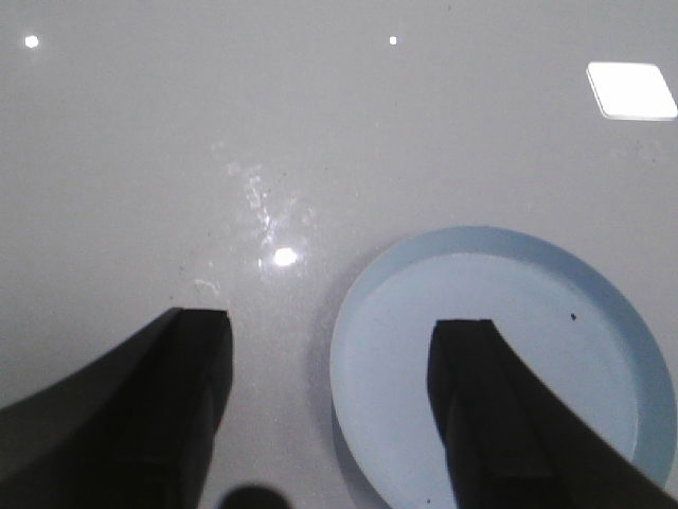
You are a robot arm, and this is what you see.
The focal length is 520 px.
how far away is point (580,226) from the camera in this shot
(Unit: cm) 35.9 cm.
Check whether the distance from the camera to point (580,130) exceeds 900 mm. No.
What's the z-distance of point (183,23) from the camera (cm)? About 45.7 cm.
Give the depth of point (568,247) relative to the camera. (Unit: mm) Depth: 350 mm.
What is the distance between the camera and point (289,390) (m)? The camera is 0.289 m from point (289,390).
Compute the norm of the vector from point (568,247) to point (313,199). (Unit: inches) About 6.9 in.
